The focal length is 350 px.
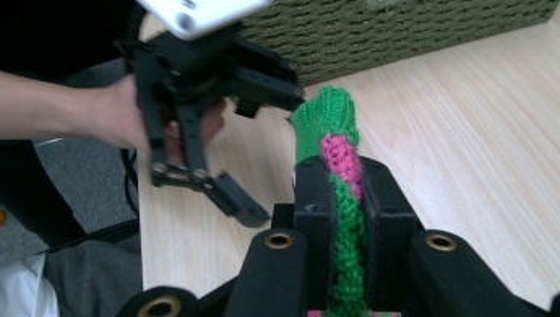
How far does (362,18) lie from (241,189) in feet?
0.722

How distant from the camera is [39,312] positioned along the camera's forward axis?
1.174 ft

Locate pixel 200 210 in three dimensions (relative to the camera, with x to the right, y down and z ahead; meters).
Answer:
(-0.069, 0.045, 0.314)

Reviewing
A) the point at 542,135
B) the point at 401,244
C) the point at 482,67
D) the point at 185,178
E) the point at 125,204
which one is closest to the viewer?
the point at 401,244

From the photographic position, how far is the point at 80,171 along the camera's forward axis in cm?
120.4

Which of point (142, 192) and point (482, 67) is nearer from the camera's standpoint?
point (142, 192)

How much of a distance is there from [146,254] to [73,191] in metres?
1.023

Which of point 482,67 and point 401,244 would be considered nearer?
point 401,244

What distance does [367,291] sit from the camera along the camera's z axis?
0.079m

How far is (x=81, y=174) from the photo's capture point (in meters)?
1.195

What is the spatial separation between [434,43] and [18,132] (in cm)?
40.6

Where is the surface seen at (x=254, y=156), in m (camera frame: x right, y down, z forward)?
(-0.024, -0.002, 0.338)

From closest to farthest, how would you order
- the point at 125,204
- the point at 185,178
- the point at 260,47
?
1. the point at 185,178
2. the point at 260,47
3. the point at 125,204

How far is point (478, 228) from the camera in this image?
0.872 feet

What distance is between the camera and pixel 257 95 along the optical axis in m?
0.244

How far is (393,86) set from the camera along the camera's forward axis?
1.189ft

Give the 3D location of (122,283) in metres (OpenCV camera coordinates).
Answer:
(-0.166, 0.133, 0.385)

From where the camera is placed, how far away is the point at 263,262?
0.063 meters

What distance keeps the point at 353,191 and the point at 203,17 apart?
0.138 m

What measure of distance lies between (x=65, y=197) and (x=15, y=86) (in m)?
0.991

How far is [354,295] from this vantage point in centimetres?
7.9

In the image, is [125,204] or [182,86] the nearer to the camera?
[182,86]

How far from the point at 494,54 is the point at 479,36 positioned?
28 millimetres
